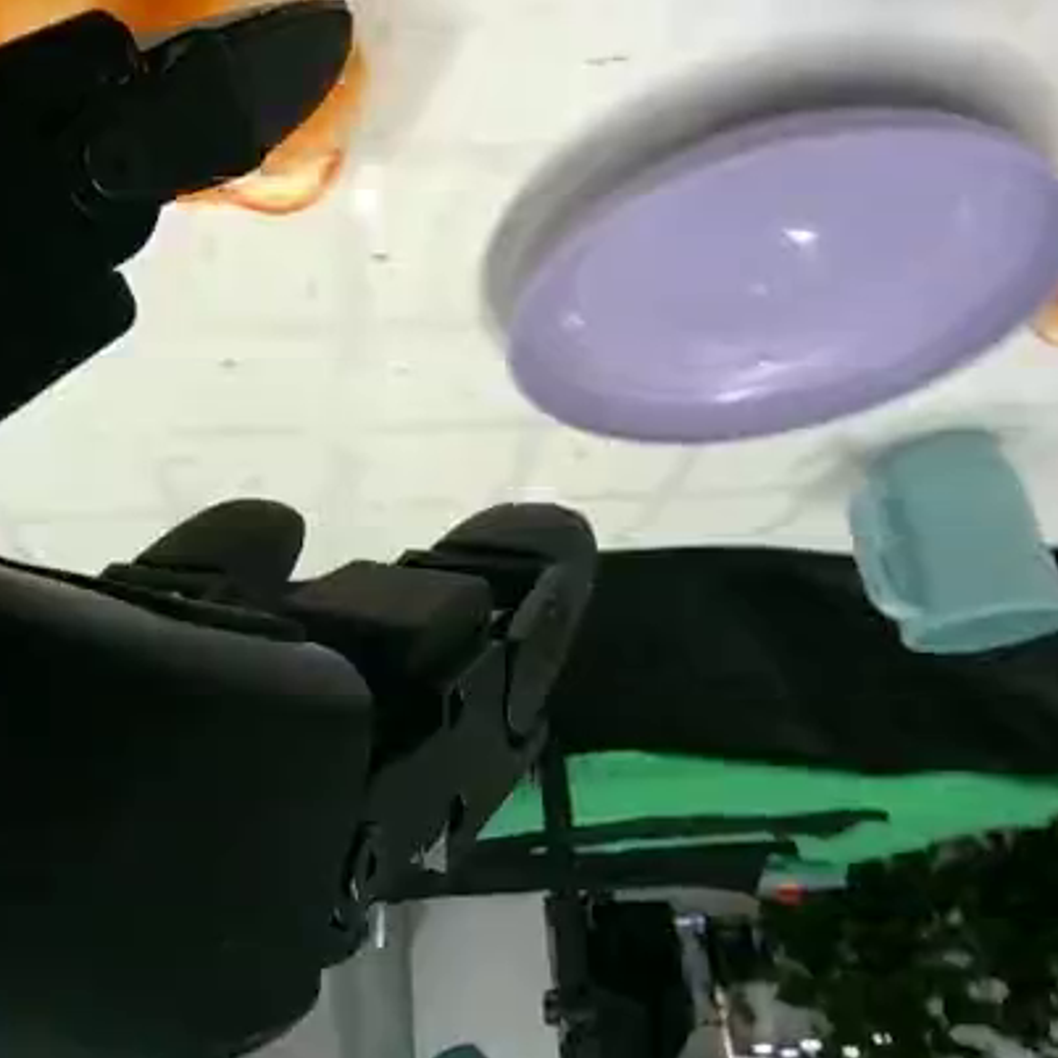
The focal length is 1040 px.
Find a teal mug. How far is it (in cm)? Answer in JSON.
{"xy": [951, 554], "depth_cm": 50.2}
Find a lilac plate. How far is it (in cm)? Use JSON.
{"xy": [804, 264], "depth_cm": 37.2}
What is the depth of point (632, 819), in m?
0.962
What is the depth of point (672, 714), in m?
0.846
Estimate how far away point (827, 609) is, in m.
0.920
